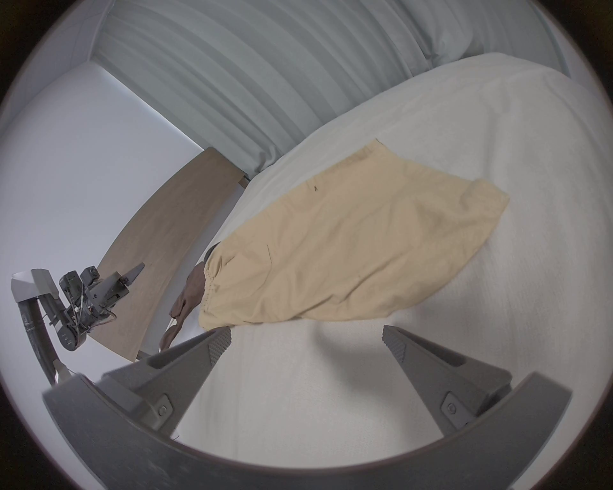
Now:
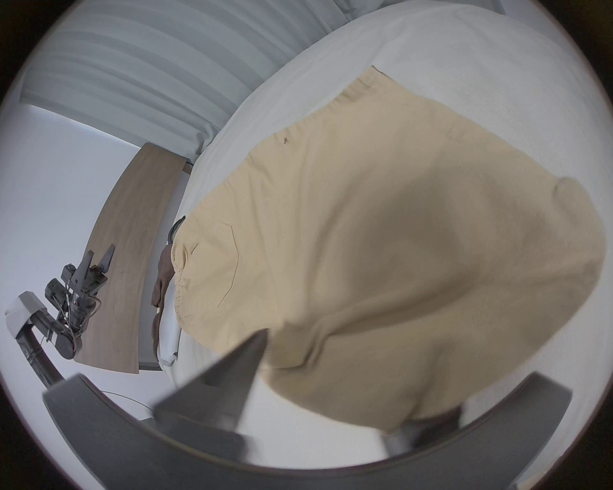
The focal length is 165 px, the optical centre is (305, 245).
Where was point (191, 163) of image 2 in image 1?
[248, 178]
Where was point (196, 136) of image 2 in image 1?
[259, 154]
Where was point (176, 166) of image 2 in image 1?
[233, 177]
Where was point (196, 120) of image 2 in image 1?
[263, 139]
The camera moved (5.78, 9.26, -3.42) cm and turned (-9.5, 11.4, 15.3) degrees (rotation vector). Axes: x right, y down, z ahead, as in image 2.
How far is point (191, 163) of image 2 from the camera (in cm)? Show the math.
In image 1: (248, 178)
Lens distortion: too large to triangulate
Depth by eye ≈ 111.0 cm
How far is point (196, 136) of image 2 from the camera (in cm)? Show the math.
In image 1: (259, 154)
Lens distortion: too large to triangulate
Depth by eye ≈ 94.8 cm
